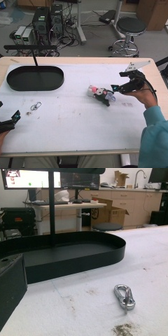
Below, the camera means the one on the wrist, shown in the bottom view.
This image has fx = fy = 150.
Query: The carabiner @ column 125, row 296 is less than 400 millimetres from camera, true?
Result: Yes.
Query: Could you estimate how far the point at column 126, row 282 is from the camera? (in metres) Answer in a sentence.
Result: From where the picture was taken, the point at column 126, row 282 is about 0.244 metres away.
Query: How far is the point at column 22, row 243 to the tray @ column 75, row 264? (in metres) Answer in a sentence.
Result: The point at column 22, row 243 and the tray @ column 75, row 264 are 0.163 metres apart.
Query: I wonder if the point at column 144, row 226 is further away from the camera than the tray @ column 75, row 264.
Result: Yes.
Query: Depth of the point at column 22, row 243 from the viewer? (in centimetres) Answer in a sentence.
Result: Measured from the camera, the point at column 22, row 243 is 35.2 centimetres away.
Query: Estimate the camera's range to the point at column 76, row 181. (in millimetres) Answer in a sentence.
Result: The point at column 76, row 181 appears at a camera distance of 1854 millimetres.
